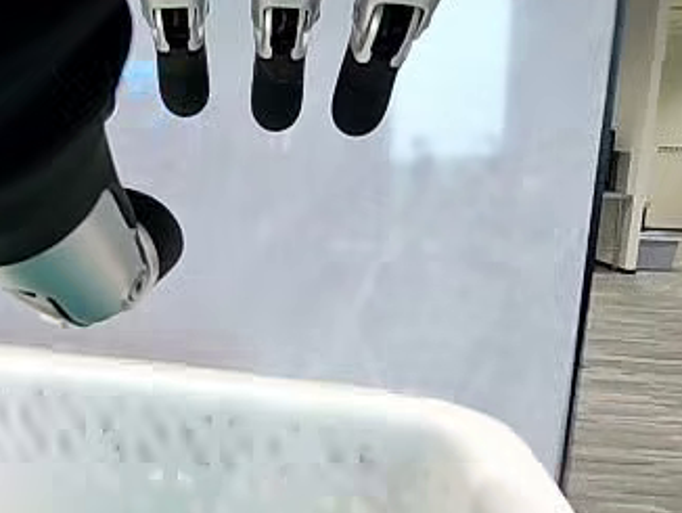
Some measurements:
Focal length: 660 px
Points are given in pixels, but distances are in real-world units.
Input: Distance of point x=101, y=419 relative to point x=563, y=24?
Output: Around 42.3 cm.
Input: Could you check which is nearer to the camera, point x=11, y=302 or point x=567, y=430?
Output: Point x=11, y=302.
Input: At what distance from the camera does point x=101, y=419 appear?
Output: Around 25.4 cm.
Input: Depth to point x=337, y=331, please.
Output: Around 48.8 cm.
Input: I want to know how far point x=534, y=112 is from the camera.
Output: Around 50.3 cm.
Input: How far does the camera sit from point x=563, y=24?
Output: Around 50.3 cm.
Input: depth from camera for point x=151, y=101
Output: Around 45.7 cm.
